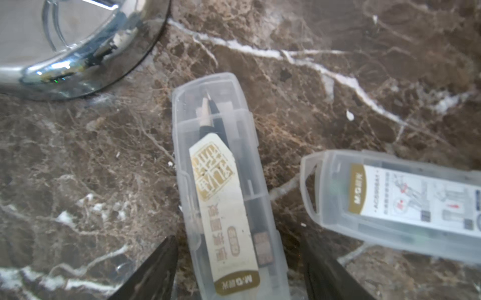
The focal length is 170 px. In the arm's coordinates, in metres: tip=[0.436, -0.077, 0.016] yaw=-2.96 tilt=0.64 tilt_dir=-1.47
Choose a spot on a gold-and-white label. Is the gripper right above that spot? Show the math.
Gold-and-white label: pixel (223, 182)
Going straight down, the gripper lands at: (238, 244)
Error right in the picture ≈ -0.008 m
Error up in the picture ≈ 0.032 m
Picture right, in the arm's axes = (cos(yaw), sin(yaw)) = (cos(-2.96), sin(-2.96)) = (-0.984, -0.181)
Picture up, in the arm's axes = (-sin(yaw), cos(yaw)) = (0.181, -0.984)
Move = error right × picture right + error up × picture up = -0.008 × (-0.984, -0.181) + 0.032 × (0.181, -0.984) = (0.014, -0.030) m
Target = tip + move = (0.436, -0.077) + (0.014, -0.030) = (0.450, -0.107) m
Distance to move = √(0.014² + (-0.030)²) = 0.033 m
Lined up (within 0.02 m)? 0.033 ≥ 0.02, so no
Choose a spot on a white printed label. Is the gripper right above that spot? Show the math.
White printed label: pixel (390, 197)
Going straight down, the gripper lands at: (238, 244)
Error right in the picture ≈ 0.078 m
Error up in the picture ≈ 0.024 m
Picture right, in the arm's axes = (cos(yaw), sin(yaw)) = (cos(-2.96), sin(-2.96)) = (-0.984, -0.181)
Picture up, in the arm's axes = (-sin(yaw), cos(yaw)) = (0.181, -0.984)
Move = error right × picture right + error up × picture up = 0.078 × (-0.984, -0.181) + 0.024 × (0.181, -0.984) = (-0.072, -0.038) m
Target = tip + move = (0.436, -0.077) + (-0.072, -0.038) = (0.364, -0.115) m
Distance to move = √((-0.072)² + (-0.038)²) = 0.081 m
Lined up (within 0.02 m)? 0.081 ≥ 0.02, so no
